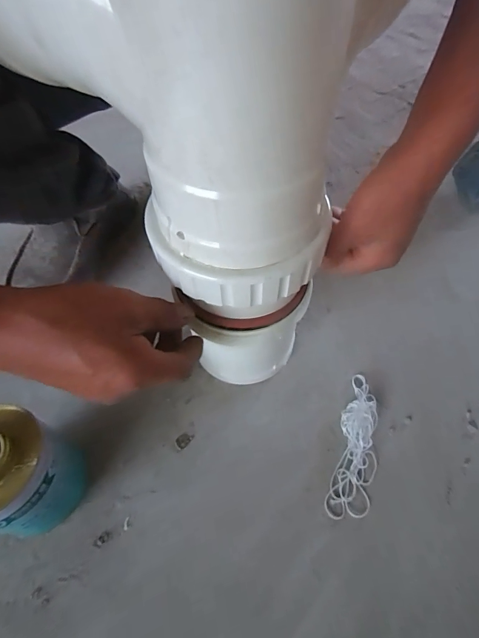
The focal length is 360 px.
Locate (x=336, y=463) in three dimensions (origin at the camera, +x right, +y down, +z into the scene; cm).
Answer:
(9.6, 14.1, 35.3)

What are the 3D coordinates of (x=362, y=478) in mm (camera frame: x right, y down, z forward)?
(119, 152, 345)

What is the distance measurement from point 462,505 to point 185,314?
0.315m

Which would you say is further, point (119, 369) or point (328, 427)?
point (328, 427)

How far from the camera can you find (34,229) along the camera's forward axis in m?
0.461

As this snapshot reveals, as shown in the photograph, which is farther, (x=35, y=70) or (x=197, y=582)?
(x=197, y=582)

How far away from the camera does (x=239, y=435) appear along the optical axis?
1.227ft

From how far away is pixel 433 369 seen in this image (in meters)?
0.405

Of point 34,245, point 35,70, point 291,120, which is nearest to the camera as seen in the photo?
point 291,120

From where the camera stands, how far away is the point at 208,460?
0.364 meters

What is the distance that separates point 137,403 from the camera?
1.292ft

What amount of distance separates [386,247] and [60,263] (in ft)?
1.212

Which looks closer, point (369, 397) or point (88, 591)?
point (88, 591)

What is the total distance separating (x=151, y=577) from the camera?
316mm

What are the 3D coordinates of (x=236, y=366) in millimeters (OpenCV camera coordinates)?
(-3, 51, 393)

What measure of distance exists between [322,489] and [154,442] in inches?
6.73

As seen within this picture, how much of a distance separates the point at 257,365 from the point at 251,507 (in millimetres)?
134

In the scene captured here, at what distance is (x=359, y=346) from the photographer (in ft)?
1.404

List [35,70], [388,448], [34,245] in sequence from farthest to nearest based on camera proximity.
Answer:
[34,245]
[388,448]
[35,70]

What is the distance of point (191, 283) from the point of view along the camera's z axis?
9.49 inches

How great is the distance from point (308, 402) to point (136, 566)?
0.692 ft

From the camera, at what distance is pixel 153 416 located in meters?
0.387

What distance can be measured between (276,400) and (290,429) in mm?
34
